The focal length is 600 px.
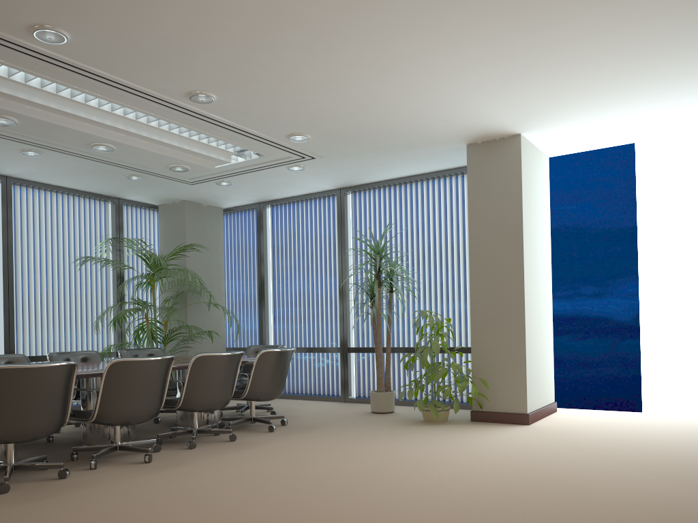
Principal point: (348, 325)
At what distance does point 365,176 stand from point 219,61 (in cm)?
363

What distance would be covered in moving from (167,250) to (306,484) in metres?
6.21

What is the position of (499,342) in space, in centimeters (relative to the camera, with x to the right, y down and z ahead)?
(161, 19, 641)

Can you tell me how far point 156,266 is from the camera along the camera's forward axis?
8.42 meters

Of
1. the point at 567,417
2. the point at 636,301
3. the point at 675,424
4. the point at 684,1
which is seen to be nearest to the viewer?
the point at 684,1

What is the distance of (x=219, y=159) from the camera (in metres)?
6.60

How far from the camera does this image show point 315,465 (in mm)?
4608

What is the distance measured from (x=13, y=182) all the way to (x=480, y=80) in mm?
5946

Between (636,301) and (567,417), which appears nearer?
(567,417)

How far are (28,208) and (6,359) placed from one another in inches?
103

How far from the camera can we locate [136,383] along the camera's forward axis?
15.5 feet

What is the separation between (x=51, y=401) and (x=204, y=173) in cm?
418

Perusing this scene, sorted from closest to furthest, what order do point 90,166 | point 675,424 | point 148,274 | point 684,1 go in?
1. point 684,1
2. point 675,424
3. point 90,166
4. point 148,274

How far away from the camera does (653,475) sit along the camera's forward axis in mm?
4078

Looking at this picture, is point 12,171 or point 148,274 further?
point 148,274

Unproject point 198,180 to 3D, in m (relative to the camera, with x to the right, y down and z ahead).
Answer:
(-1.96, -1.90, 7.84)

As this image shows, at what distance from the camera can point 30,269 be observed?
781cm

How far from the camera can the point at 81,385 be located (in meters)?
5.68

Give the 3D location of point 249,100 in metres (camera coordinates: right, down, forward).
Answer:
(-0.87, -1.95, 5.21)

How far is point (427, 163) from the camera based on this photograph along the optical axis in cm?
732

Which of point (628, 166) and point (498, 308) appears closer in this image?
point (498, 308)

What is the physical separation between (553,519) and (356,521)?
3.47ft

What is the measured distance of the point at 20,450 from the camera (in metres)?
5.47
